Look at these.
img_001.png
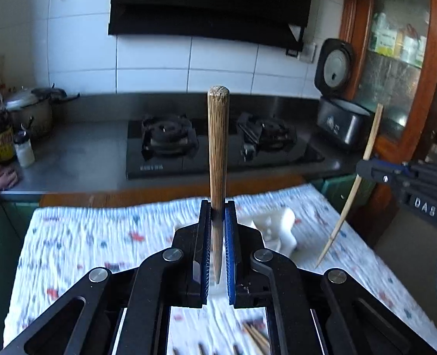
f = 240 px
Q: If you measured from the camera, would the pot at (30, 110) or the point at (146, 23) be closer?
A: The pot at (30, 110).
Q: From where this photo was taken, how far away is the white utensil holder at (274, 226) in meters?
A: 0.413 meters.
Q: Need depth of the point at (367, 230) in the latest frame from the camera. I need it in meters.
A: 1.126 meters.
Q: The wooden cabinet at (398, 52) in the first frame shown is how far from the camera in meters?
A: 0.819 meters.
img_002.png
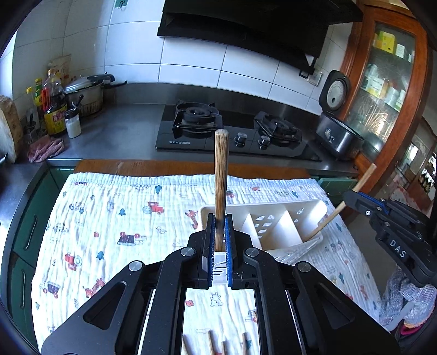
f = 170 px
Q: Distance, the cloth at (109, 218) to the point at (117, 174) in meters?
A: 0.136 meters.
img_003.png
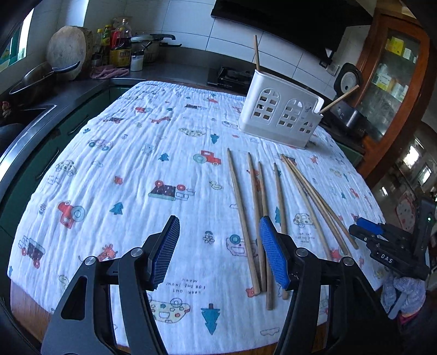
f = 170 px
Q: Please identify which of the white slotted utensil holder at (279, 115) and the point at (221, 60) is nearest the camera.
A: The white slotted utensil holder at (279, 115).
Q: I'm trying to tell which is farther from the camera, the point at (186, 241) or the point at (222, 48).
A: The point at (222, 48).
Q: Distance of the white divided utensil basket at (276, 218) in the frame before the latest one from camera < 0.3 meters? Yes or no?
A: Yes.
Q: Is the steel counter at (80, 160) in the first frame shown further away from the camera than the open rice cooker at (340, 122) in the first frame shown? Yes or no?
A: No.
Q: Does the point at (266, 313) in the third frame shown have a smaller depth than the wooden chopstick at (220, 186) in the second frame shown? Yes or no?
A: No.
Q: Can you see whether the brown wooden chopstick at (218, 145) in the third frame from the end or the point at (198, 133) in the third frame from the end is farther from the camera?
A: The point at (198, 133) in the third frame from the end.
